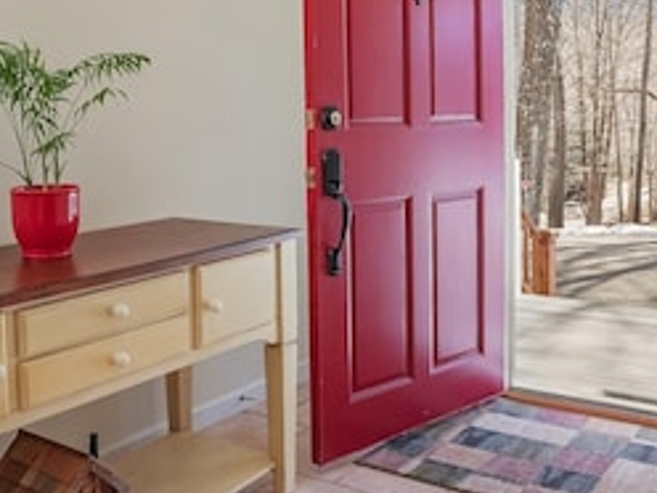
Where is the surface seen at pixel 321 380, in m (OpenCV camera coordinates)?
(-0.02, 0.40, 2.68)

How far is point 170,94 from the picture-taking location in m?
2.77

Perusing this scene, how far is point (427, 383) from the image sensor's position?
3.01m

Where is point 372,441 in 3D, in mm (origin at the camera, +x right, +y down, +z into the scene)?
(140, 622, 2863)

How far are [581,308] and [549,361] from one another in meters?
1.27

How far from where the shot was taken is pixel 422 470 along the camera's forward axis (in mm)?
2732

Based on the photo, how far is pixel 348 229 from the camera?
263 cm

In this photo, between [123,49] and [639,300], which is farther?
[639,300]

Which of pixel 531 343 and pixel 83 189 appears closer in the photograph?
pixel 83 189

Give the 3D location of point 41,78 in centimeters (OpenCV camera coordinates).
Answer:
(-69, -41, 196)

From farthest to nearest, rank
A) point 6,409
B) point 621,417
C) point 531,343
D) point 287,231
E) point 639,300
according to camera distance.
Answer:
point 639,300 → point 531,343 → point 621,417 → point 287,231 → point 6,409

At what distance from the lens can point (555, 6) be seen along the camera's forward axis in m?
7.70

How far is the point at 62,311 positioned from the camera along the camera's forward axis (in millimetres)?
1821

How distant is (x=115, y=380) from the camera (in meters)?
1.97

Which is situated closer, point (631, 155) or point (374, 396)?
point (374, 396)

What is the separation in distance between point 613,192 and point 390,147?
18.8 ft

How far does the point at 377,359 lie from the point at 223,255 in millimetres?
829

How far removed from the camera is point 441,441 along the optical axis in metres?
2.95

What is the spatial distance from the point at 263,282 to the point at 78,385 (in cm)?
66

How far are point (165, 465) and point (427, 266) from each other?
42.7 inches

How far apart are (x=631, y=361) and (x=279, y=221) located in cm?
179

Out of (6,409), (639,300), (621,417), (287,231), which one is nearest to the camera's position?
(6,409)

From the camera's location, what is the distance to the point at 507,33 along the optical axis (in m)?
3.20
